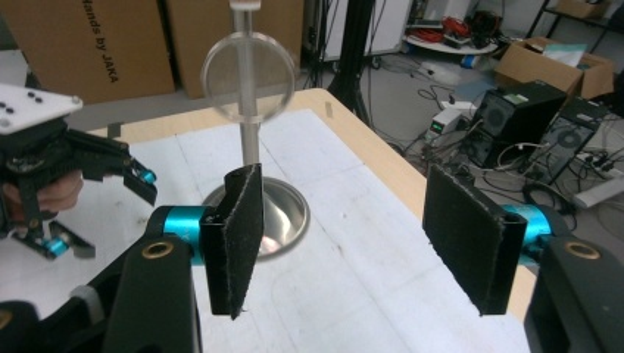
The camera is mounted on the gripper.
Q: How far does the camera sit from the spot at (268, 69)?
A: 28.5 centimetres from the camera.
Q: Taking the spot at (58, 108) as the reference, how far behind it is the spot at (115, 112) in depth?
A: Approximately 142.8 centimetres.
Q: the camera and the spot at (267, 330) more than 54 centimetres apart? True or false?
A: false
